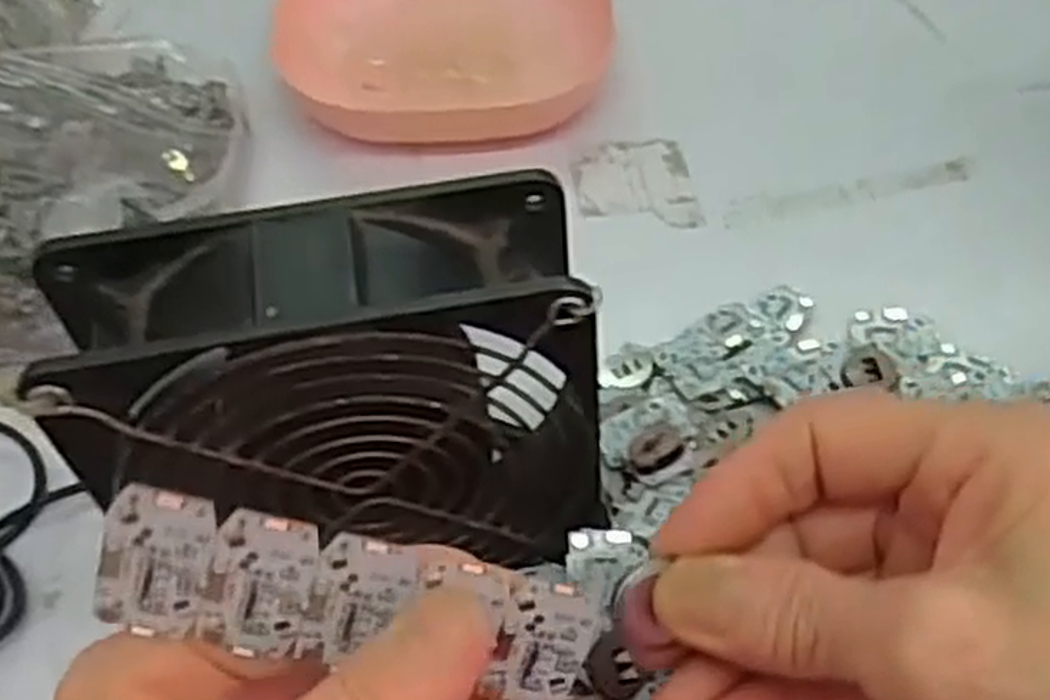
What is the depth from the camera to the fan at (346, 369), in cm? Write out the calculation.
Opposite edges: (14, 381), (598, 381)
True size parallel to the image plane: about 14.9 cm
Size in the image = 598 - 14 = 584 px
Focal length: about 1050 px
Distance from the camera = focal length * true size / size in the image = 1050 * 14.9 / 584 = 26.8 cm
